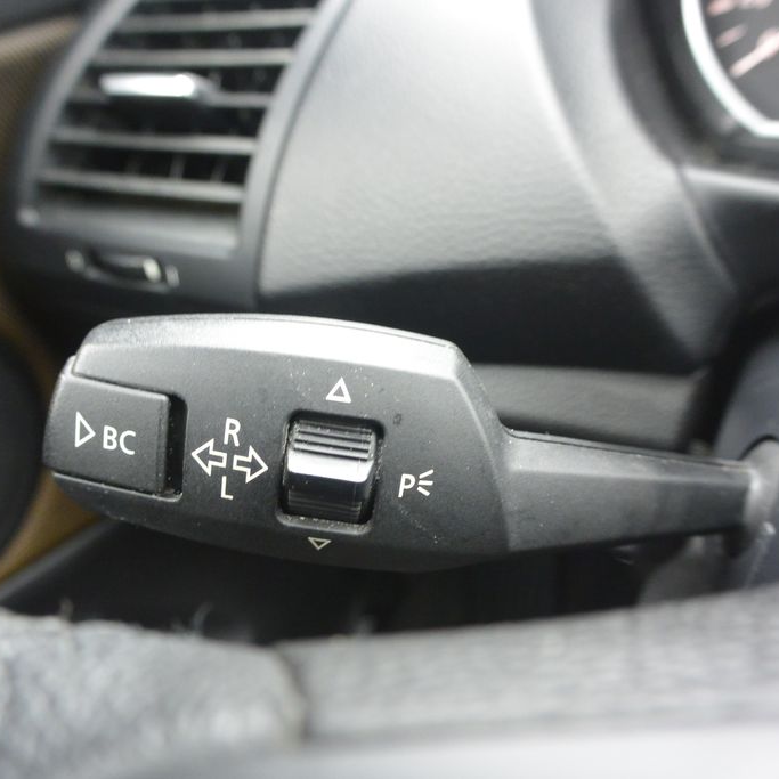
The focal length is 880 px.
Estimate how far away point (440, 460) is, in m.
0.133
